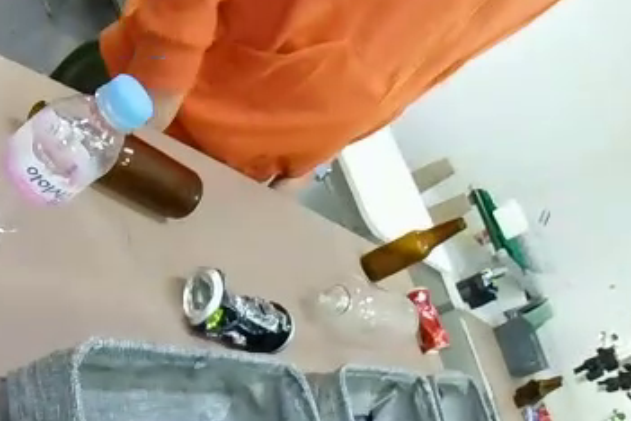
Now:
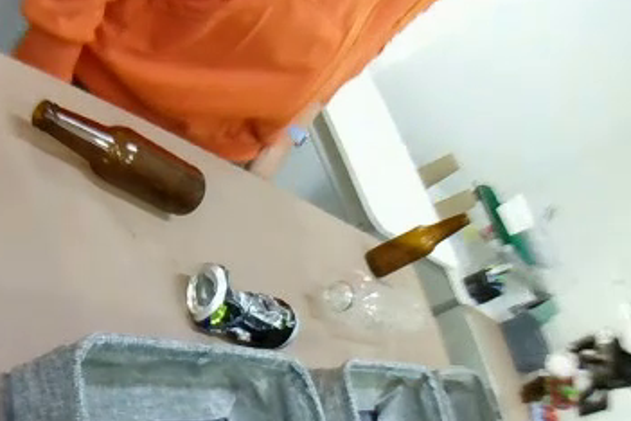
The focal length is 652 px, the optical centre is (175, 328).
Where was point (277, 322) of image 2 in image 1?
[274, 326]
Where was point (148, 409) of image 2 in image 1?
[144, 413]
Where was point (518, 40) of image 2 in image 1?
[514, 44]
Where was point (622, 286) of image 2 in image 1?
[616, 291]
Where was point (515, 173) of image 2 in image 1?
[511, 178]
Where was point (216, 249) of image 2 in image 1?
[212, 252]
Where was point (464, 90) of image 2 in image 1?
[460, 94]
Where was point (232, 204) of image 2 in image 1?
[229, 207]
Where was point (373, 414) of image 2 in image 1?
[367, 419]
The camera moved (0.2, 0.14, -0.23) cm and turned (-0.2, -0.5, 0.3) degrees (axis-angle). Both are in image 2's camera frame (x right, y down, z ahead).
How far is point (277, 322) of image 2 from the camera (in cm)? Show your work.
Match in image 1: (274, 326)
Lens distortion: small
Without the rotation = (274, 326) rotated by (0.2, 0.5, -0.3) degrees = (280, 323)
Parallax in x = 280 - 277 = 3 px, too small to triangulate
Estimated depth ~ 65.3 cm
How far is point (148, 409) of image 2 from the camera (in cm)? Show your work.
Match in image 1: (144, 413)
Lens distortion: small
Without the rotation = (144, 413) rotated by (0.2, 0.5, -0.3) degrees = (150, 411)
Parallax in x = 150 - 148 = 2 px, too small to triangulate
Estimated depth ~ 50.2 cm
